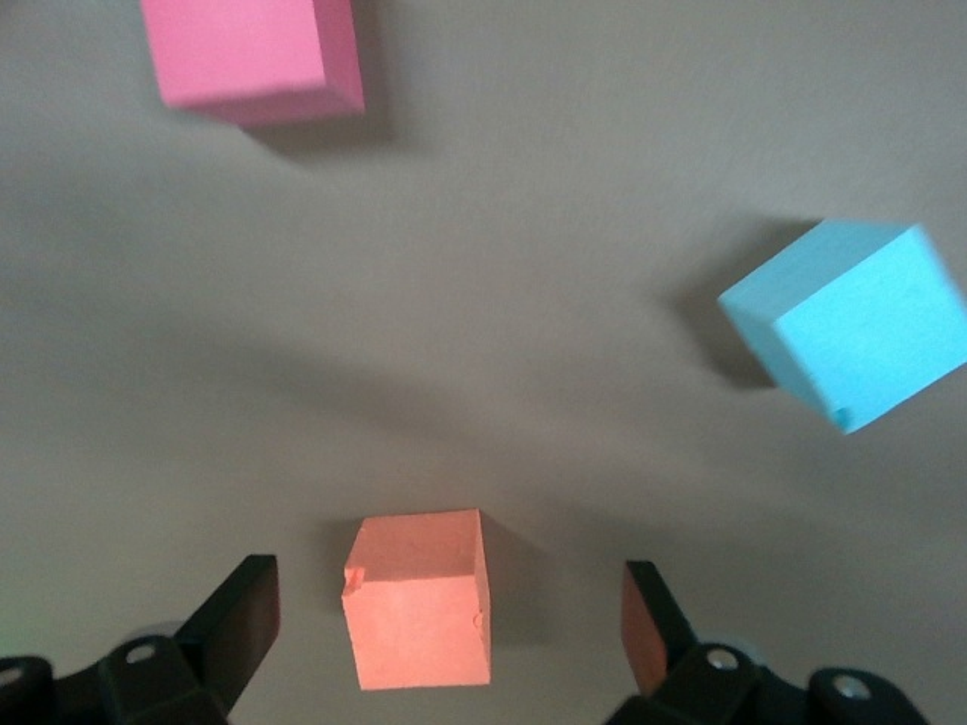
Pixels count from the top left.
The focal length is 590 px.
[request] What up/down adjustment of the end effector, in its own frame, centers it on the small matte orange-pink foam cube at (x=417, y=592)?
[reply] 4.6 cm down
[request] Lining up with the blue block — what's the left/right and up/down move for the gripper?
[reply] 14.4 cm to the right, 7.7 cm up
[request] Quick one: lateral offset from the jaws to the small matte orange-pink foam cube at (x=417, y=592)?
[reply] 2.1 cm to the left
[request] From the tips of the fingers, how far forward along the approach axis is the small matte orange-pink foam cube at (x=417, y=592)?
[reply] 9.2 cm
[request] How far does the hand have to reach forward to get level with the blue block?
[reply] 5.5 cm
